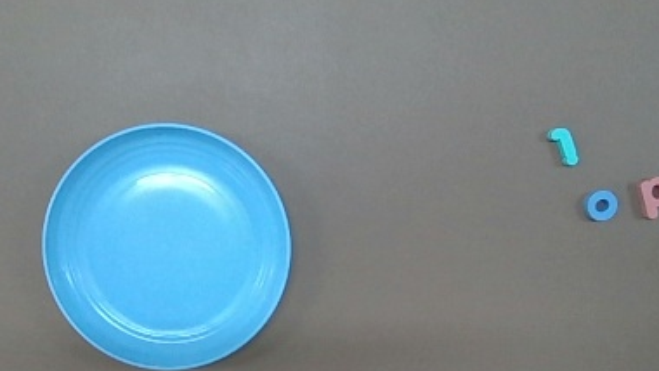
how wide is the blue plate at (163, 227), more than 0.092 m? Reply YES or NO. YES
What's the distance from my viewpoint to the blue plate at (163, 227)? 0.551 m
